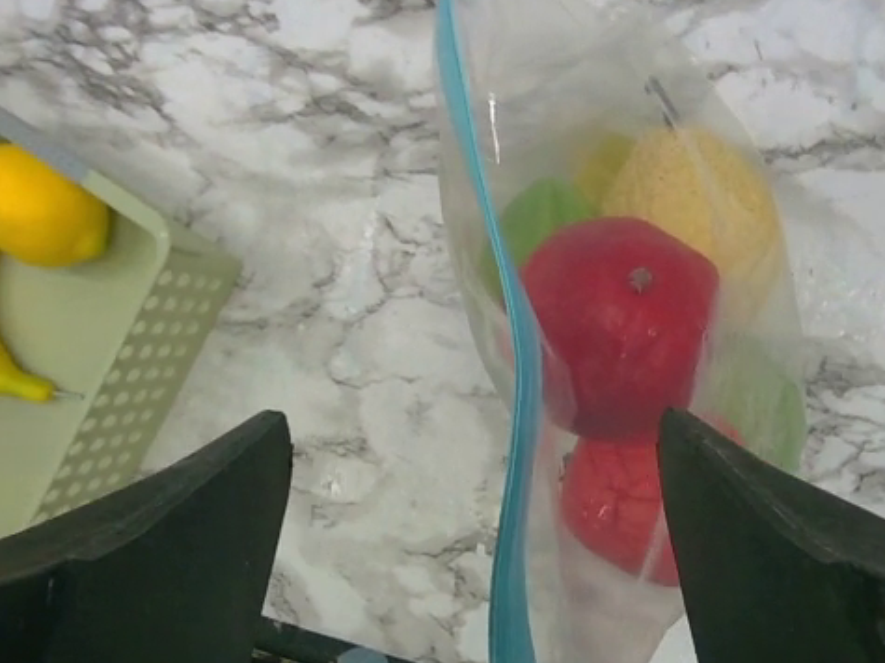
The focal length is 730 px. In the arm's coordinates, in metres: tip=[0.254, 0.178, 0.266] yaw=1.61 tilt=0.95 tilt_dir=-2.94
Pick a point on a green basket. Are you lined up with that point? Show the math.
Green basket: at (116, 352)
Where the gripper would land if lowered straight down: (599, 394)
Offset right in the image ≈ -0.229 m
Offset up in the image ≈ 0.024 m
Image right, in the arm's axes = (cos(yaw), sin(yaw)) = (cos(1.61), sin(1.61)) = (-0.039, 0.999)
Image up, in the arm's axes = (-sin(yaw), cos(yaw)) = (-0.999, -0.039)
Move = offset right × image right + offset up × image up = -0.229 × (-0.039, 0.999) + 0.024 × (-0.999, -0.039) = (-0.015, -0.230) m
Goal = tip + move = (0.254, 0.178) + (-0.015, -0.230) = (0.239, -0.052) m
Length of the move = √((-0.015)² + (-0.230)²) = 0.230 m
Lined up (within 0.02 m)? 0.230 ≥ 0.02, so no
